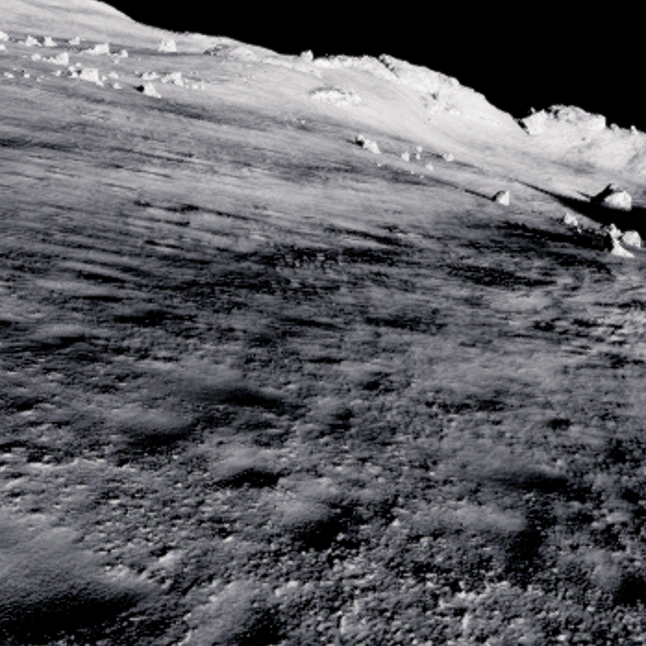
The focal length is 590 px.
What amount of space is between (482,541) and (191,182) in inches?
870

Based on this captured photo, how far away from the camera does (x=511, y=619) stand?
543 cm

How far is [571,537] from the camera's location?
271 inches

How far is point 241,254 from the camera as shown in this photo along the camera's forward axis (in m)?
16.5

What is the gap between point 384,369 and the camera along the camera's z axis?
10780mm

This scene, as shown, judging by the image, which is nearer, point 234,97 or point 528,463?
point 528,463

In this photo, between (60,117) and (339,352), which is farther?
(60,117)

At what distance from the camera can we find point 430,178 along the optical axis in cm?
5486

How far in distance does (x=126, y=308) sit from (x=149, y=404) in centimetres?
363

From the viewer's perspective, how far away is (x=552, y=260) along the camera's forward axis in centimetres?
2669

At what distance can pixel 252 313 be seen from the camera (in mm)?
12142

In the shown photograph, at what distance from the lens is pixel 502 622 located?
5.37m

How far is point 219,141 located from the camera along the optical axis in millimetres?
39744

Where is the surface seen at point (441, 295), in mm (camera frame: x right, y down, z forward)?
(3637, -900, 17693)

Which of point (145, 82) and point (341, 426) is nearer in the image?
point (341, 426)

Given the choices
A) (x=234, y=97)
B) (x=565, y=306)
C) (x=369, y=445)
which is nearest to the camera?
(x=369, y=445)

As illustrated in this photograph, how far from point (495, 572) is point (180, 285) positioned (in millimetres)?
8836

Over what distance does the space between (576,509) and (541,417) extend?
2948 millimetres

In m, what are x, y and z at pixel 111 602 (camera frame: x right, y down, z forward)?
(-1.48, 1.97, 4.78)

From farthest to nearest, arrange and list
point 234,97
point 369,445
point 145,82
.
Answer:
point 234,97 → point 145,82 → point 369,445

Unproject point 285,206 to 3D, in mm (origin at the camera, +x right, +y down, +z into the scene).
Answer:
(-1534, -5189, 25724)

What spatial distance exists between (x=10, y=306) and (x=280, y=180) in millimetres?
23156

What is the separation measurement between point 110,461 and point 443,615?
350 cm
